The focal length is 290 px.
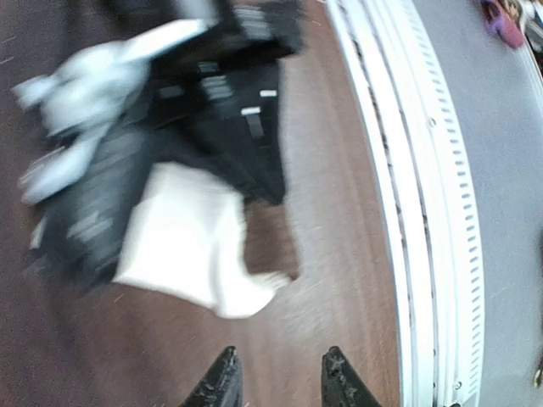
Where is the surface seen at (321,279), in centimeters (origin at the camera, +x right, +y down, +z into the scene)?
(3.0, 4.7, 19.4)

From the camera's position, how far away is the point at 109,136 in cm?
6.9

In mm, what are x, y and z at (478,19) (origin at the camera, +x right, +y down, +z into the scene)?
(326, -316, 315)

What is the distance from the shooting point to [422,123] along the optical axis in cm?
23.6

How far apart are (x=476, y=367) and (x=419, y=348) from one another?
117 mm

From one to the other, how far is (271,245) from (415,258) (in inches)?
5.03

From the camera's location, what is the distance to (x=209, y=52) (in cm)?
9.0

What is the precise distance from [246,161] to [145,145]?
0.193 feet

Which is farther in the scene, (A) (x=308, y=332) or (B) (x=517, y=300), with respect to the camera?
(B) (x=517, y=300)

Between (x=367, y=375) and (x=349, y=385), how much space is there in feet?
0.553

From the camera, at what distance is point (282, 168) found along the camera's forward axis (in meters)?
0.164

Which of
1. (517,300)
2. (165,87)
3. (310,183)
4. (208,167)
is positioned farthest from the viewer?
(517,300)

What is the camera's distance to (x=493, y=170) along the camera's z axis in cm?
26.9

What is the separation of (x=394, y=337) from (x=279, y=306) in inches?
4.31

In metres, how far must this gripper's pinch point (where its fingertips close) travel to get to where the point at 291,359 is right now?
0.103

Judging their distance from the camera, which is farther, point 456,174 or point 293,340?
point 456,174

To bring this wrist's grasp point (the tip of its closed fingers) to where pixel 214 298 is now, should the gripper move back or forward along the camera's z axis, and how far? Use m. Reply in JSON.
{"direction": "forward", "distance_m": 0.077}

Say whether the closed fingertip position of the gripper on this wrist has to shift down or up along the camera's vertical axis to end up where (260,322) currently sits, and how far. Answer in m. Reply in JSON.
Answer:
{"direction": "down", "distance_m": 0.020}

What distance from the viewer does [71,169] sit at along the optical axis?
5.9 centimetres

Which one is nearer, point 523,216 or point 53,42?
point 53,42

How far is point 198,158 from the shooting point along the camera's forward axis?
0.132 m

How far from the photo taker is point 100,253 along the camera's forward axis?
0.209 ft

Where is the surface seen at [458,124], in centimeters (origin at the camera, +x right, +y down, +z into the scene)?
(19.1, -9.3, 25.3)

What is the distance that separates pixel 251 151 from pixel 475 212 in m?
0.250

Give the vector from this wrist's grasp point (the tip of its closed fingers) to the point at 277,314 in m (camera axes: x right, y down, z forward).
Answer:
(-0.002, 0.015, 0.089)

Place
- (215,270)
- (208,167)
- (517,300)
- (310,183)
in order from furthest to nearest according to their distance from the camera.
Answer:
(517,300) → (310,183) → (215,270) → (208,167)

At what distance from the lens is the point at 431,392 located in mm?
221
